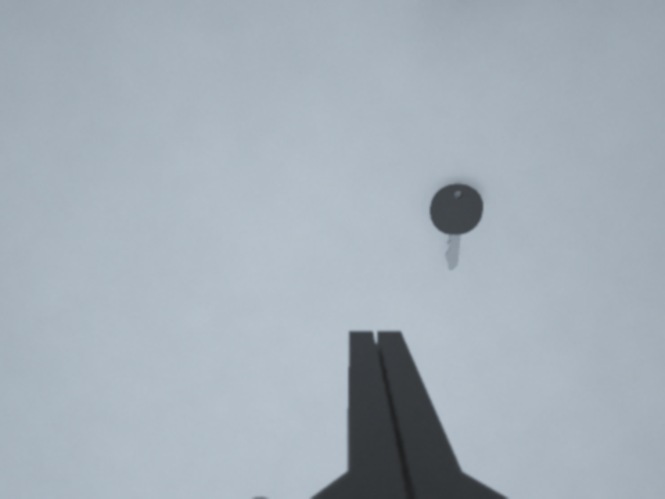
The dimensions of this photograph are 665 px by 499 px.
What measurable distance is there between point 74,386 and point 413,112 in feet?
0.84

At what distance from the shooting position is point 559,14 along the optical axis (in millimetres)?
191

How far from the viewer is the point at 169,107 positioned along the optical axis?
209mm

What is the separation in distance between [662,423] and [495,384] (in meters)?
0.10

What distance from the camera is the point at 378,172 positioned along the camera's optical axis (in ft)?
0.70

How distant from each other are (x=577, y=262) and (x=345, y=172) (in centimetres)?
12.8

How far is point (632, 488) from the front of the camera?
0.27 metres

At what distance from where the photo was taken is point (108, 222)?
229mm

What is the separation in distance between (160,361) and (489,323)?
0.632ft

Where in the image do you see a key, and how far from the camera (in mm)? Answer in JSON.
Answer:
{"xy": [456, 215], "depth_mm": 217}

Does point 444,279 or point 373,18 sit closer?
point 373,18

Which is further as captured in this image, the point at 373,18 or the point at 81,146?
the point at 81,146

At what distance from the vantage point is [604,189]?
0.21 metres

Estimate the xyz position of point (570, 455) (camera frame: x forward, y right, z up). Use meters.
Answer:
(0.261, 0.142, -0.123)

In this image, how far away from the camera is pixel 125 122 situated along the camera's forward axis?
0.697ft

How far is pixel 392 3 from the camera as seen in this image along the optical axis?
0.630ft

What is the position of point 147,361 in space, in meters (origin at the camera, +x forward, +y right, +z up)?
(0.254, -0.112, -0.067)
